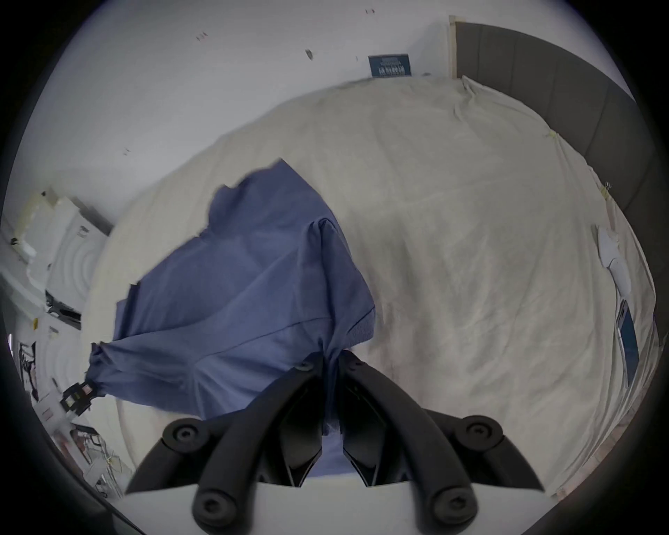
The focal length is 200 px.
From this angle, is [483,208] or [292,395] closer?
[292,395]

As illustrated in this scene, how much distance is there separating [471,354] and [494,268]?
93mm

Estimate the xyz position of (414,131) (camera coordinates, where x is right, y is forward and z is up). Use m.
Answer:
(0.146, 0.289, 0.251)

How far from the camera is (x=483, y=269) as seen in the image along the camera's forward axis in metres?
0.170

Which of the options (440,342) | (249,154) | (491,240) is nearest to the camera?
(440,342)

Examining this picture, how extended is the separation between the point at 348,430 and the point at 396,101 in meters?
0.598

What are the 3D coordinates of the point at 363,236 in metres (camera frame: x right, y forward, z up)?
(0.032, 0.220, 0.036)

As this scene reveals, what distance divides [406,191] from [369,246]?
3.75 inches

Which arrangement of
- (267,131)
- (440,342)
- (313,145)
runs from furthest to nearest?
(267,131)
(313,145)
(440,342)

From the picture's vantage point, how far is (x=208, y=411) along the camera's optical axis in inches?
6.75

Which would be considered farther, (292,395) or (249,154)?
(249,154)

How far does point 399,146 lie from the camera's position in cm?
27.6

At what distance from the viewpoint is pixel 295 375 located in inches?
3.12

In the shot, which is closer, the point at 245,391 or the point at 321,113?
the point at 245,391

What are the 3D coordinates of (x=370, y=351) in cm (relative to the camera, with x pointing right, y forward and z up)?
(3.3, 16.9, -7.7)

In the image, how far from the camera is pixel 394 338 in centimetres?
16.9

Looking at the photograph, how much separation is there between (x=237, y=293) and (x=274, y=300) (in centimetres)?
5.9

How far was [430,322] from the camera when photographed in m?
0.166

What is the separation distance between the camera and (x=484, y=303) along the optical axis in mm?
158

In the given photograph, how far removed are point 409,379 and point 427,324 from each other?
0.173 ft

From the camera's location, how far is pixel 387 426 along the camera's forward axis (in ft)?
0.166

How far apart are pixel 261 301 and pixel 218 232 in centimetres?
15.5

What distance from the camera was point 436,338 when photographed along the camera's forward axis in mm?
159
